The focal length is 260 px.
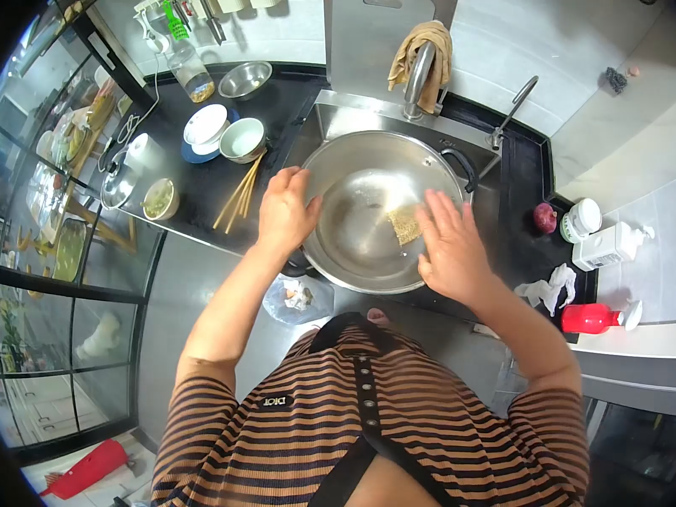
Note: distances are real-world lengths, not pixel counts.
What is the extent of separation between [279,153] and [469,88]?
54.5 centimetres

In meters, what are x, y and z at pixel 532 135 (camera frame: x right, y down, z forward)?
(0.575, -0.359, 0.559)

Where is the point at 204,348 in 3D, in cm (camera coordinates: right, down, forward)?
(-16.0, 11.2, 26.7)

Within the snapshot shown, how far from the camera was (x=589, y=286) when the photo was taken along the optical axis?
1.552 feet

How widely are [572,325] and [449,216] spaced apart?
0.48m

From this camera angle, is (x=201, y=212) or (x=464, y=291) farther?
(x=201, y=212)

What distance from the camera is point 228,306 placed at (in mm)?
288

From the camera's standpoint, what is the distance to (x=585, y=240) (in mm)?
452

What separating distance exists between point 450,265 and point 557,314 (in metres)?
0.49

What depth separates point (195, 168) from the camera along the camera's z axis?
0.62 m

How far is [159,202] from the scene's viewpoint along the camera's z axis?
0.56 m

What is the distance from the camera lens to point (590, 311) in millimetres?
373

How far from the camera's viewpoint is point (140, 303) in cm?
125.4

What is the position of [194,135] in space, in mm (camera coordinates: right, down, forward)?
(-416, -334, 609)

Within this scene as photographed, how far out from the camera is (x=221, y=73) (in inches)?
26.50

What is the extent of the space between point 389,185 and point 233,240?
382 millimetres

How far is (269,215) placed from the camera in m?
0.32

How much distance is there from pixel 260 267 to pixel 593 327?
2.251 ft

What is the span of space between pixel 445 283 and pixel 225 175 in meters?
0.57
